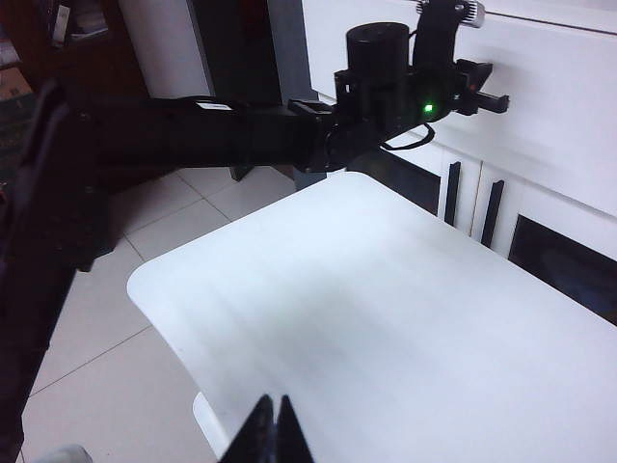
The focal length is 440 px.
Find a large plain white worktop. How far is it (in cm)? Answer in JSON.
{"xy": [386, 309], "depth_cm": 59.3}
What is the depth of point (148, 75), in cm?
228.5
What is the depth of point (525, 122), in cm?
57.1
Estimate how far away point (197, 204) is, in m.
2.296
